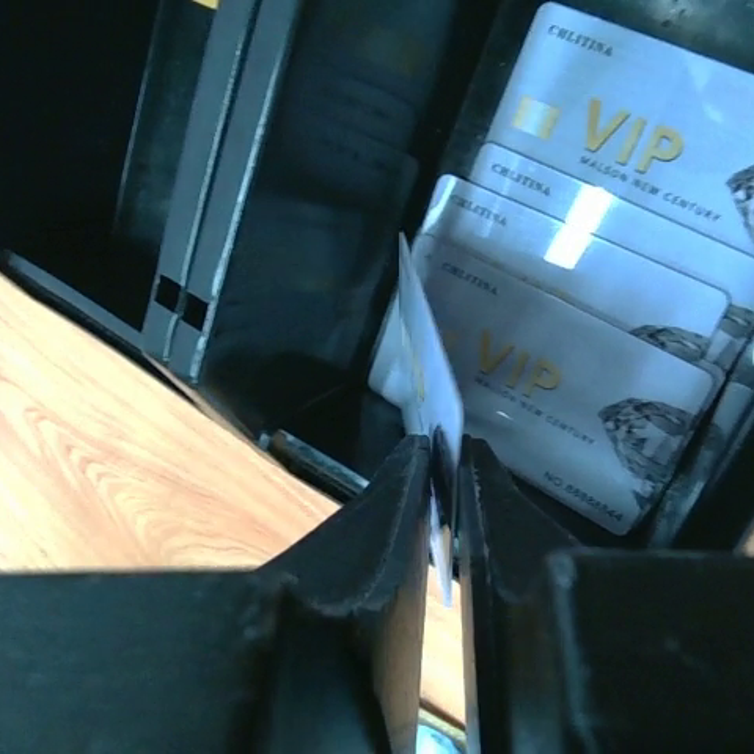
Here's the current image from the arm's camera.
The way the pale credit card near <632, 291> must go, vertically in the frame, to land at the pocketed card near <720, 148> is up.
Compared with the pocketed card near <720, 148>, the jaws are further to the left in the image.
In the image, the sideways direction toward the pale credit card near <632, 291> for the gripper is right.
